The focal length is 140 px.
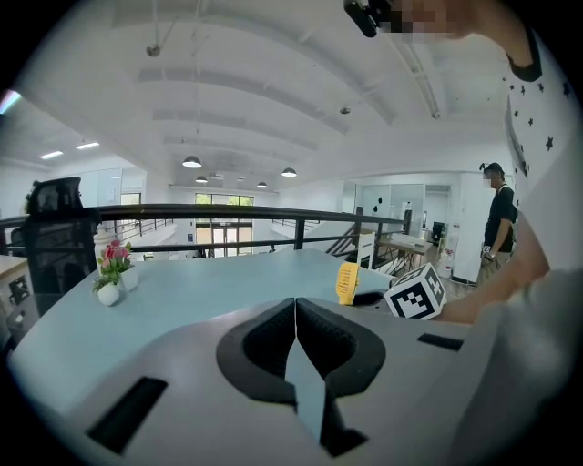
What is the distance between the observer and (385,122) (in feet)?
7.86

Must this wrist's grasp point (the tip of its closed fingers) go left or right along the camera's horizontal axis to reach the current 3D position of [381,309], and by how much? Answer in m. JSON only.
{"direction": "right", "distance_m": 0.148}

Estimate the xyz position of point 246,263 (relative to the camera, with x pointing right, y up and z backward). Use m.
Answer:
(-0.211, -0.148, -0.613)

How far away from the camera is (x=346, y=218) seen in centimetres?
128.5

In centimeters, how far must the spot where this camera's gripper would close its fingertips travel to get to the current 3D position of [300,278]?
42.8

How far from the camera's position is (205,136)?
11.219 feet

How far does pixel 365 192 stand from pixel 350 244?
264.9cm

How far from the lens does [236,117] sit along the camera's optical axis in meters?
3.03

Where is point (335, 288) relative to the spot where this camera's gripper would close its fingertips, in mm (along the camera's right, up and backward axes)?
(148, -149, -350)

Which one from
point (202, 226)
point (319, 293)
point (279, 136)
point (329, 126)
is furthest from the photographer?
point (202, 226)

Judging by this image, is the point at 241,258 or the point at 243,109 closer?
the point at 241,258

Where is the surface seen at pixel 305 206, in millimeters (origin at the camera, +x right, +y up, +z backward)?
(549, 1026, -5450)

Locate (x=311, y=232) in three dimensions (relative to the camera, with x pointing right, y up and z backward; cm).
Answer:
(43.3, -2.0, -294.8)

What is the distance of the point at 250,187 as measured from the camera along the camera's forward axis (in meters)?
6.01

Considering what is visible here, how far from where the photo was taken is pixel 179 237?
5552mm

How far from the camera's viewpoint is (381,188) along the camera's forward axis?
4.51 meters

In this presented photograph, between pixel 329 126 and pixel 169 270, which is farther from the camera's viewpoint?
pixel 329 126

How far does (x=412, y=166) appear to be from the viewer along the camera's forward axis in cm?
268.6

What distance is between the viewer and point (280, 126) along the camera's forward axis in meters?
3.51

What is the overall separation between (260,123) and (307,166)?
99.54 inches

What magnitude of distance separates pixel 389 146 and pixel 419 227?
2705 mm

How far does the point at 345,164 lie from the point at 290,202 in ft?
9.37

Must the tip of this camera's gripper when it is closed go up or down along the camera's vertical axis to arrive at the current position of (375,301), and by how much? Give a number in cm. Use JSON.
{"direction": "down", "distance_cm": 9.4}

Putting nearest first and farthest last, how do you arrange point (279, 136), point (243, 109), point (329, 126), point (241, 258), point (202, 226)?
1. point (241, 258)
2. point (243, 109)
3. point (329, 126)
4. point (279, 136)
5. point (202, 226)

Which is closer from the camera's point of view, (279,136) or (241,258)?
(241,258)

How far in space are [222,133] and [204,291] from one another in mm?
4850

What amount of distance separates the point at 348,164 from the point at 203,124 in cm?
453.2
